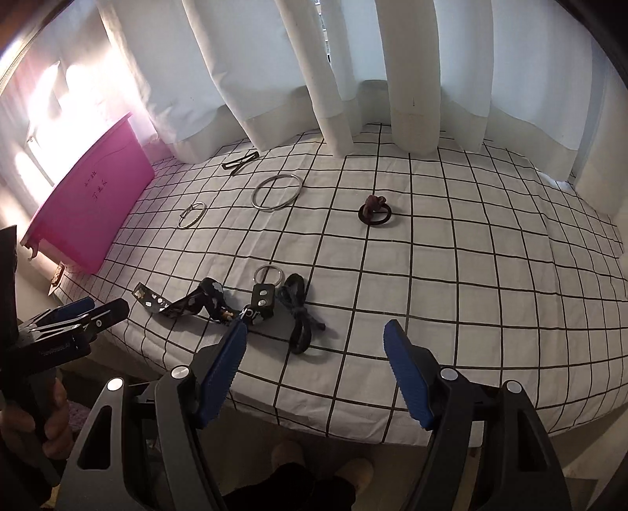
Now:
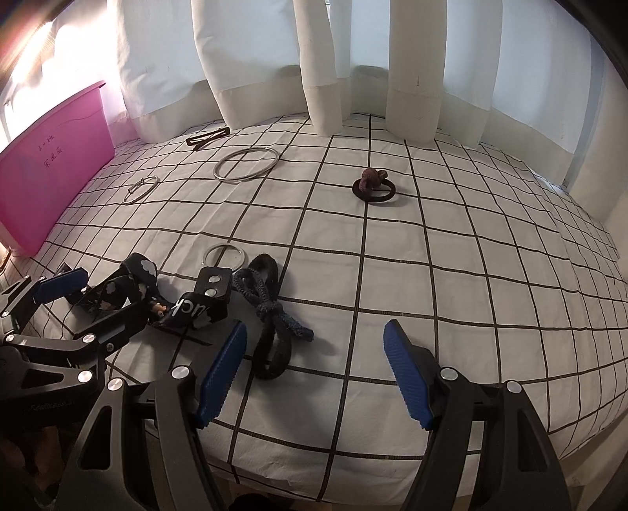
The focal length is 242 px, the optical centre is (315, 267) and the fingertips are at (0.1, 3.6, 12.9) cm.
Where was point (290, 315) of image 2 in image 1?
[311, 314]
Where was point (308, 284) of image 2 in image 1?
[323, 292]
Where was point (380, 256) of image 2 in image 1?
[374, 270]
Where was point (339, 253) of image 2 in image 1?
[345, 270]
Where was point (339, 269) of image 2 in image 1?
[344, 281]
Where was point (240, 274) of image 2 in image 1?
[280, 290]
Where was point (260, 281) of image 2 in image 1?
[292, 294]
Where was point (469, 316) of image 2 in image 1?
[435, 314]
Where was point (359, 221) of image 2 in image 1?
[361, 243]
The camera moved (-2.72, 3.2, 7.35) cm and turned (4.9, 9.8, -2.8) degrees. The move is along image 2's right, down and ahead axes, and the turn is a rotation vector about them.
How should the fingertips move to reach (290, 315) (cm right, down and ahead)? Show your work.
Match in image 1: (311, 314)
Lens distortion: small
Corrected for the turn = (311, 314) rotated by (-4.9, -9.8, 2.8) degrees = (266, 336)
Parallax in x = 266 - 290 = -24 px
Pixels from centre = 266 - 315 = -49 px
Depth = (focal length * move right - pixels from centre * move ahead) / parallax = (242 * (-2.72) - (-49) * 7.35) / (-24) = (-658.24 - (-360.15)) / (-24) = -298.09 / (-24) = 12.4 cm
Right of the camera = (x - centre x) * depth / focal length = (290 - 315) * 12.4 / 242 = -1.3 cm
Down from the camera = (y - centre y) * depth / focal length = (315 - 267) * 12.4 / 242 = 2.5 cm
From the fingertips = (right, down, depth) - fingertips = (-1.3, 2.5, 12.4) - (0.1, 3.6, 12.9) = (-1.4, -1.1, -0.5) cm
Between the fingers? maybe
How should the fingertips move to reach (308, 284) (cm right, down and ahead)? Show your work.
Match in image 1: (323, 292)
Lens distortion: small
Corrected for the turn = (323, 292) rotated by (-4.9, -9.8, 2.8) degrees = (279, 313)
Parallax in x = 279 - 308 = -29 px
Pixels from centre = 279 - 315 = -36 px
Depth = (focal length * move right - pixels from centre * move ahead) / parallax = (242 * (-2.72) - (-36) * 7.35) / (-29) = (-658.24 - (-264.6)) / (-29) = -393.64 / (-29) = 13.6 cm
Right of the camera = (x - centre x) * depth / focal length = (308 - 315) * 13.6 / 242 = -0.4 cm
Down from the camera = (y - centre y) * depth / focal length = (284 - 267) * 13.6 / 242 = 1.0 cm
From the fingertips = (right, down, depth) - fingertips = (-0.4, 1.0, 13.6) - (0.1, 3.6, 12.9) = (-0.5, -2.6, 0.7) cm
Between the fingers? no
